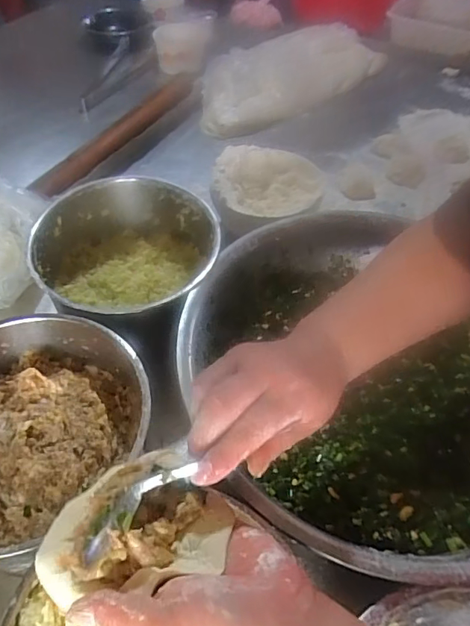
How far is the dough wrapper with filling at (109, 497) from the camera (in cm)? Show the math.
Opposite edges: (34, 569), (234, 516)
Real size ≈ 12.8 cm
Apparent size = sqrt((234 - 34)^2 + (569 - 516)^2) = 207 px
Focal length ≈ 480 px
Distance = focal length * real size / apparent size = 480 * 12.8 / 207 = 29.7 cm
